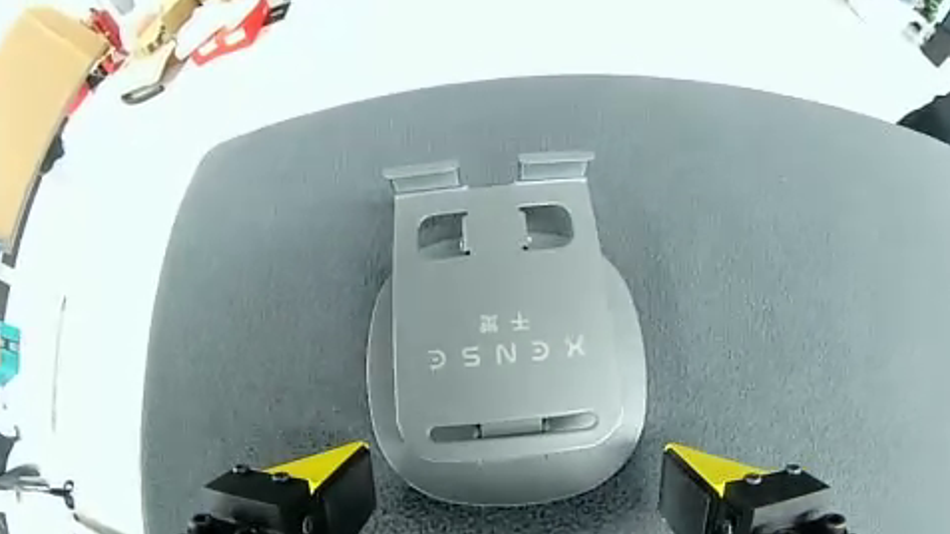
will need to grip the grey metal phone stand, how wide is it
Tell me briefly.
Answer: The width of the grey metal phone stand is 8.3 cm.
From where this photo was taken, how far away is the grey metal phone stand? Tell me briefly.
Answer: In camera coordinates, the grey metal phone stand has a depth of 10.4 cm.
